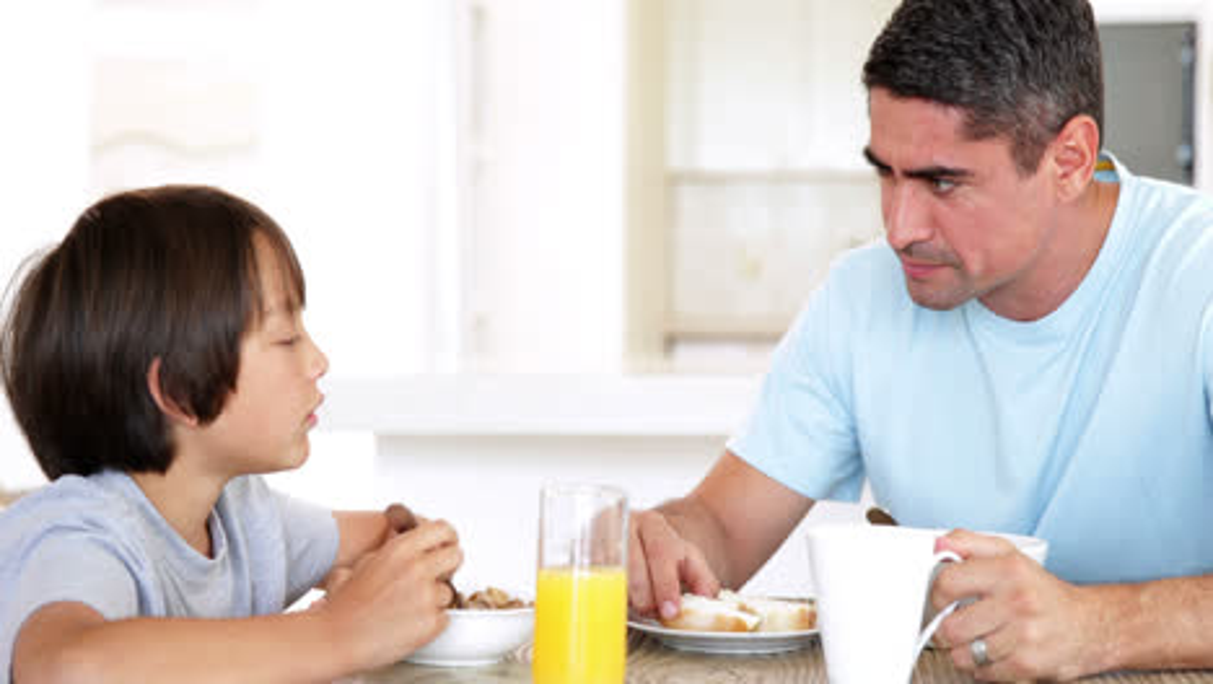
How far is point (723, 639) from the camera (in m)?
1.11
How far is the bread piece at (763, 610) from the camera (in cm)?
111.3
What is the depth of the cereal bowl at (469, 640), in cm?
105.3
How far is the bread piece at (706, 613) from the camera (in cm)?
111.3
